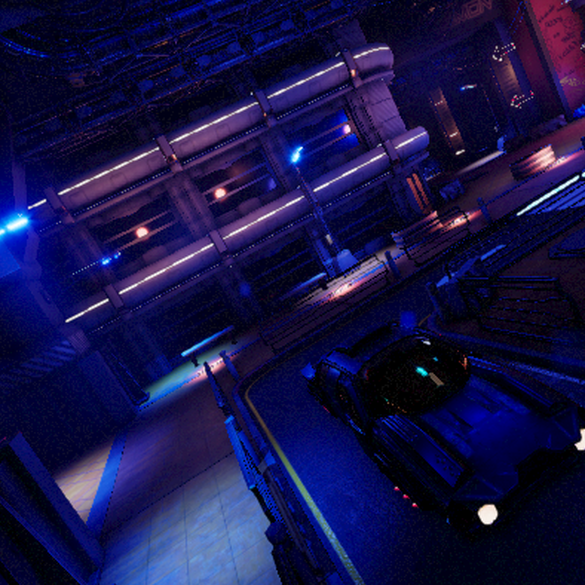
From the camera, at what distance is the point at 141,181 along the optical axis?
21434 mm

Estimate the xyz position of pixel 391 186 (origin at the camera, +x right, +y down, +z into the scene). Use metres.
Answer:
(5.19, -5.50, 24.62)

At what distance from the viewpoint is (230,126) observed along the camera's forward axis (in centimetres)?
2190

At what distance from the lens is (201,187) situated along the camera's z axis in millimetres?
22886

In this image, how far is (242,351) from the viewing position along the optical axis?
18835 mm

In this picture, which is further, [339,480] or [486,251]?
[486,251]

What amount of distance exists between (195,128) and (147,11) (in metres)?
6.87

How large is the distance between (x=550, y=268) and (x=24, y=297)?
16850 millimetres

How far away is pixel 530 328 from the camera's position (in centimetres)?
866

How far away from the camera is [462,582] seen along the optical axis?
4.81m

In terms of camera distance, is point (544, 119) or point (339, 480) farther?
point (544, 119)

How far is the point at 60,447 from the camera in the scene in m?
17.1

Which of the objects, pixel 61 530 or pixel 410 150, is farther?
pixel 410 150

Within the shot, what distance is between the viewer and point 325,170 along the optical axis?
948 inches

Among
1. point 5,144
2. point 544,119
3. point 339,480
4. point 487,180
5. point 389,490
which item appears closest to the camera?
point 389,490

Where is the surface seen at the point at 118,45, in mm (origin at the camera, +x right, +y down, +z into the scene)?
(-5016, -7151, 14202)

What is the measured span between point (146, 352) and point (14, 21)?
13.6 metres

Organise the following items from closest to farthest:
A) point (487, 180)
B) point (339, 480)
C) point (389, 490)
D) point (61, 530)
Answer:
point (389, 490)
point (339, 480)
point (61, 530)
point (487, 180)

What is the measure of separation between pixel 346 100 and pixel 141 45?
12353mm

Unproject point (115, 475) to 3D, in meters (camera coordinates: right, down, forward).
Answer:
(-4.65, 4.85, 12.68)

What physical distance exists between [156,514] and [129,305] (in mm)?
13248

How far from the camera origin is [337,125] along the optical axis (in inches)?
957

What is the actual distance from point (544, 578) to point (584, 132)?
2938cm
